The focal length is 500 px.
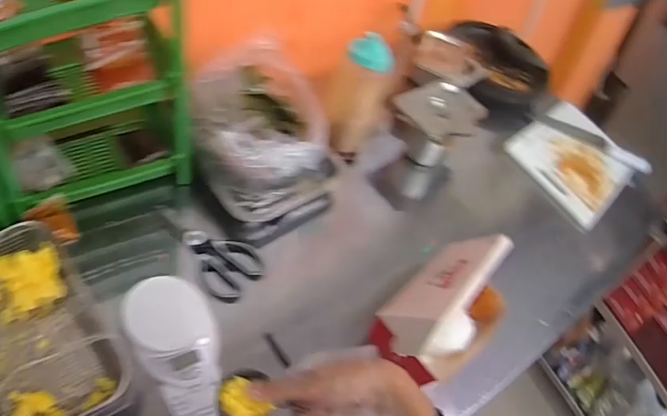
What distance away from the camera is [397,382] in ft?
1.337

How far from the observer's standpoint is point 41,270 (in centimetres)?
57.7

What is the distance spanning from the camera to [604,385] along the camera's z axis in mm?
1470

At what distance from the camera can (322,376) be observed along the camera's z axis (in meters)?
0.413

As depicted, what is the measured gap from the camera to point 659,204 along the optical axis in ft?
3.903

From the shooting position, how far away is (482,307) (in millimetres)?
703

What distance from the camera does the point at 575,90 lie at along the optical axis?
1.933 meters

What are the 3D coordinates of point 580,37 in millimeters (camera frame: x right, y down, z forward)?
(1015, -632, 1723)

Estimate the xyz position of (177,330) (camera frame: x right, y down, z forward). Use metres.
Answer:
(-0.198, 0.163, 0.611)

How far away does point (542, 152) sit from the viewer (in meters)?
1.014

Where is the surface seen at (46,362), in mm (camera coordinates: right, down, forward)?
(-347, 205, 526)

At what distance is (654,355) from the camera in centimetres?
124.5

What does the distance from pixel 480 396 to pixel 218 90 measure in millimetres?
629
